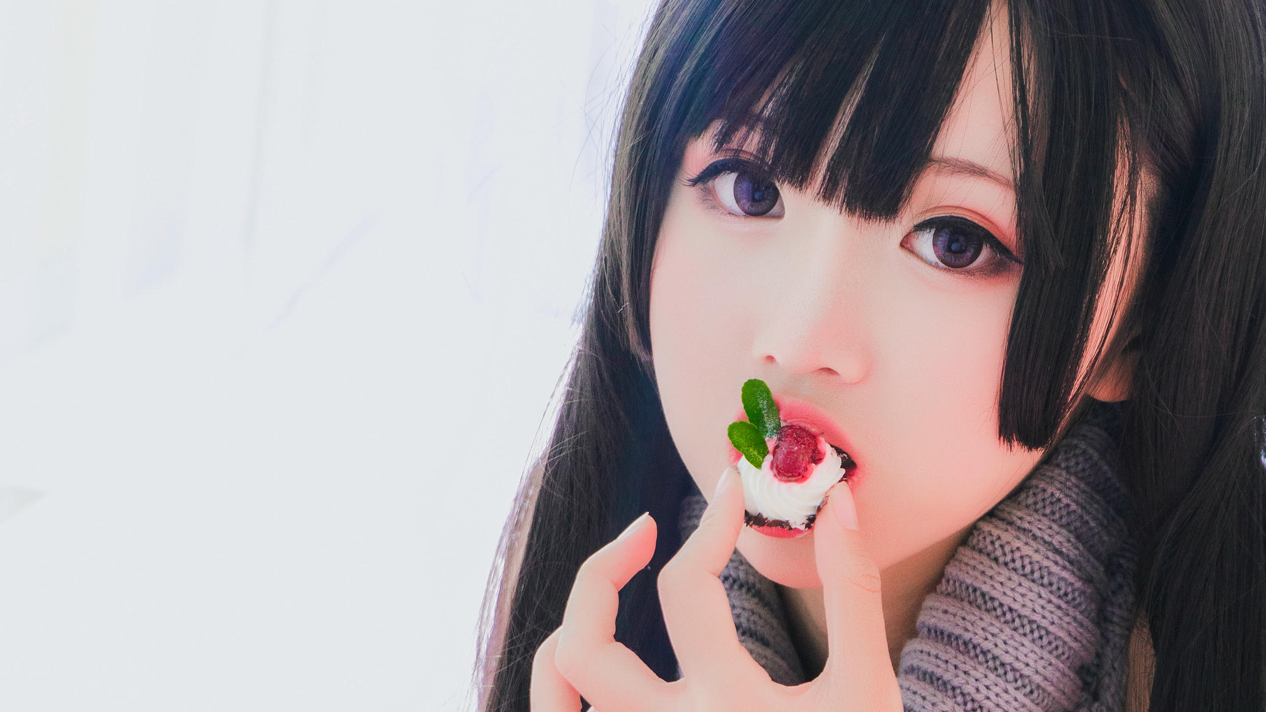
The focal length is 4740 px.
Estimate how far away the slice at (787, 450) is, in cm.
141.5
